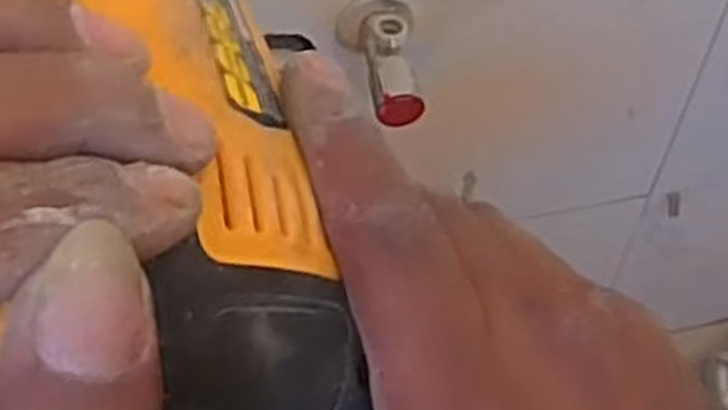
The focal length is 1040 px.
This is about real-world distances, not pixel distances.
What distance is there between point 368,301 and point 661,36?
22.48 inches

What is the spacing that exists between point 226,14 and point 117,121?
0.219 feet

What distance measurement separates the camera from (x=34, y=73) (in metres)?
0.16

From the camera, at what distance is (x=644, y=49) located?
72.2 cm

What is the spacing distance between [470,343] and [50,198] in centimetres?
8.2

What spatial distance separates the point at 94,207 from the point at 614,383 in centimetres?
10.8

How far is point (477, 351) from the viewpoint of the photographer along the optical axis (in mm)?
197

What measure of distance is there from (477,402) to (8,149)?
0.09 meters

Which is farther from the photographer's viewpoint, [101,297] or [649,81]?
[649,81]

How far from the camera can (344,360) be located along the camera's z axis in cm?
20.3

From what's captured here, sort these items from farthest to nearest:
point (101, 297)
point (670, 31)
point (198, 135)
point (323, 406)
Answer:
point (670, 31) → point (323, 406) → point (198, 135) → point (101, 297)

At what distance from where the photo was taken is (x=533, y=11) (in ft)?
2.14

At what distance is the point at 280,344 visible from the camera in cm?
19.3

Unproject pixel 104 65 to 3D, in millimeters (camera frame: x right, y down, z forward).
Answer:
(-41, -22, 169)

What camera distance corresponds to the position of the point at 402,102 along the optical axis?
1.904 feet

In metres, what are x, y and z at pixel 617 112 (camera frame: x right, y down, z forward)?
(0.189, -0.069, 0.763)

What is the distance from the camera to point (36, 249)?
0.501ft

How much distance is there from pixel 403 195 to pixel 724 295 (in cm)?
109.1

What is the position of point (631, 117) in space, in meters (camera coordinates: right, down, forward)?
(0.203, -0.066, 0.772)

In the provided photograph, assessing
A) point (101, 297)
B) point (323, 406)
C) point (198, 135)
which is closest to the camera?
point (101, 297)

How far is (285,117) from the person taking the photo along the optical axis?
0.22m

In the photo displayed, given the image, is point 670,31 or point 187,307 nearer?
point 187,307

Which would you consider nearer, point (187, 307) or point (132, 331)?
point (132, 331)
